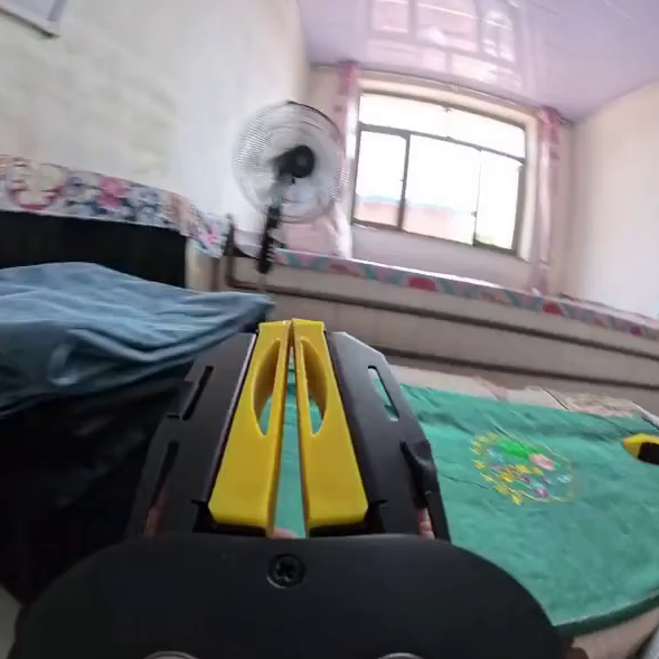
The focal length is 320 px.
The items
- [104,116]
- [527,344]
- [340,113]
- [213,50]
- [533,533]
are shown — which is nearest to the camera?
[533,533]

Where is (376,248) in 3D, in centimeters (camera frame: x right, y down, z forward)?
(55.6, -93.2, 359.5)

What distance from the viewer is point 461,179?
11.422ft

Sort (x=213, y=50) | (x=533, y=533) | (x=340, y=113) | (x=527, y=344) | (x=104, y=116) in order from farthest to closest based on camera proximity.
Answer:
(x=340, y=113) → (x=527, y=344) → (x=213, y=50) → (x=104, y=116) → (x=533, y=533)

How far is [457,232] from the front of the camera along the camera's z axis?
362.3cm

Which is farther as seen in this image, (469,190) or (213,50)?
(469,190)

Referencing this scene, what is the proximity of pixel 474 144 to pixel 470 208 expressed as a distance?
83.0 centimetres

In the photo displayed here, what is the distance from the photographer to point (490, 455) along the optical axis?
2.134ft

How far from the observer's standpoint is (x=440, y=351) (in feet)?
5.670

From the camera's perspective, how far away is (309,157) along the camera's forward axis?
1209 mm

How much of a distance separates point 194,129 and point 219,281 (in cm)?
85.0

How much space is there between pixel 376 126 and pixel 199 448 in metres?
4.122

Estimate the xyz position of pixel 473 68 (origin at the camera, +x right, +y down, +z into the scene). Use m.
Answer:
(1.670, -2.821, 2.583)

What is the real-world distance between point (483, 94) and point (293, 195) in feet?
11.779

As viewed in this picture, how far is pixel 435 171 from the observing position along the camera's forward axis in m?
3.469

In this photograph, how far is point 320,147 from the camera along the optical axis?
1209 millimetres

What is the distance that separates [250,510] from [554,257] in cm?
442.1

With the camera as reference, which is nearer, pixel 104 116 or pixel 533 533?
pixel 533 533

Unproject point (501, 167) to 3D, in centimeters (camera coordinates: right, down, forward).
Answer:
(223.6, -203.1, 341.8)

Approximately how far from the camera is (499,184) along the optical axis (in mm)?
3473

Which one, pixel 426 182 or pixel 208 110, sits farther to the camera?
pixel 426 182

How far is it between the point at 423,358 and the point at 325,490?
69.39 inches

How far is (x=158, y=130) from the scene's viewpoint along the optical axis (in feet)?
3.313
